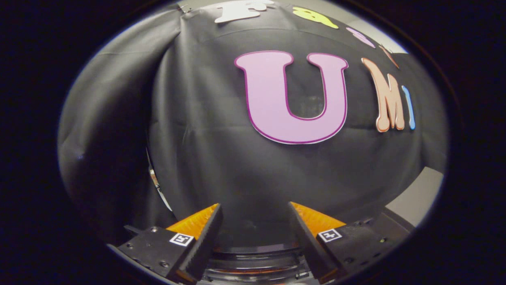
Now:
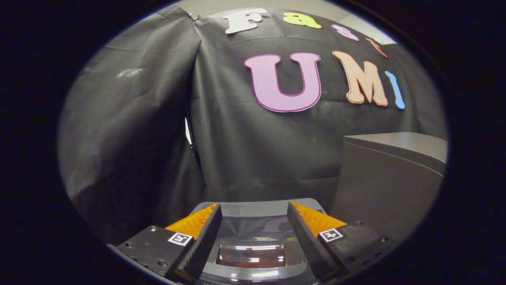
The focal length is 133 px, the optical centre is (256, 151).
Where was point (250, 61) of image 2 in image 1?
[246, 59]
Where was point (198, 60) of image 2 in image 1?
[166, 59]
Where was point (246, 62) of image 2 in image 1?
[238, 61]
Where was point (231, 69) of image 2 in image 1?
[216, 71]
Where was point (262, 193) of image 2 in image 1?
[255, 236]
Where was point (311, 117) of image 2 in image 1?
[328, 151]
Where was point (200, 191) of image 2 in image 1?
hidden
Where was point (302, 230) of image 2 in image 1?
on the gripper
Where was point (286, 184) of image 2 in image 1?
[284, 227]
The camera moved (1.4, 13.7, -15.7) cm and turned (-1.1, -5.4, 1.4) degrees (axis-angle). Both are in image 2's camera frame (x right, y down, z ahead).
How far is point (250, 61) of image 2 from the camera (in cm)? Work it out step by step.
Match in image 1: (246, 59)
Lens distortion: too large to triangulate
Estimated depth ~ 41.6 cm
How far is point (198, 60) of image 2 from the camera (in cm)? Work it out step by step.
Match in image 1: (166, 59)
Lens distortion: too large to triangulate
Estimated depth ~ 35.7 cm
